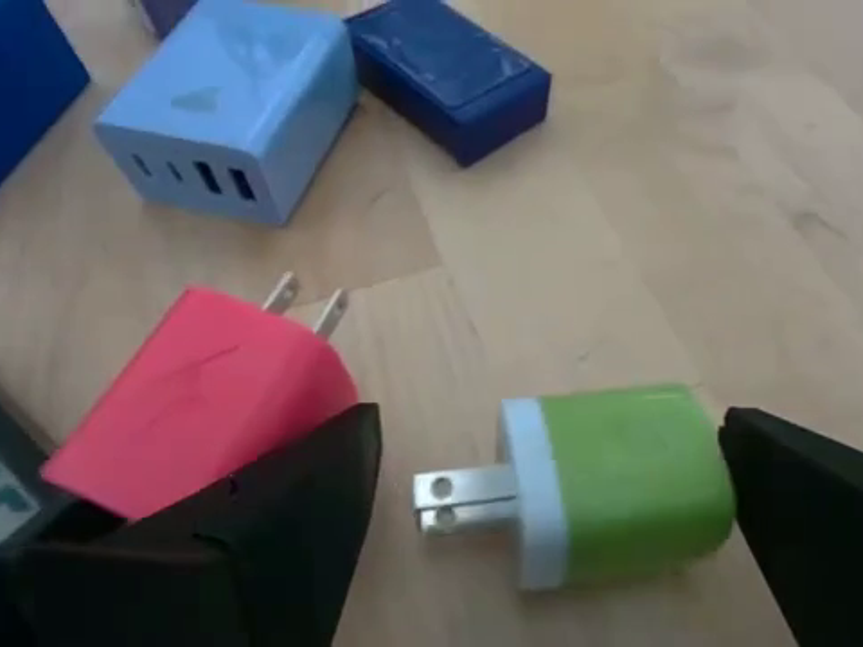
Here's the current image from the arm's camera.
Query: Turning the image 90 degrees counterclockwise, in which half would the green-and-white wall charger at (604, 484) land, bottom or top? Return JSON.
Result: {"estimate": "top"}
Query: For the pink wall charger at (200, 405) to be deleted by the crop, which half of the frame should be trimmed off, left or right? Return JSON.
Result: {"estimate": "left"}
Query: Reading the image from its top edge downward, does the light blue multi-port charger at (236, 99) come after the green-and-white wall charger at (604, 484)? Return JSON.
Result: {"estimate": "no"}
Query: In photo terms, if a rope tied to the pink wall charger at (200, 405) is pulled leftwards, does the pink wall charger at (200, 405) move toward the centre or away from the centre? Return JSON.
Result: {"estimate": "away from the centre"}
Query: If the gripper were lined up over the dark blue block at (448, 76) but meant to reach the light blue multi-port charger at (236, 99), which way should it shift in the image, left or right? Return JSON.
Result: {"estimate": "left"}
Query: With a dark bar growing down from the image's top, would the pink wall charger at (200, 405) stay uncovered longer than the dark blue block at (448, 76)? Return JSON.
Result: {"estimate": "yes"}
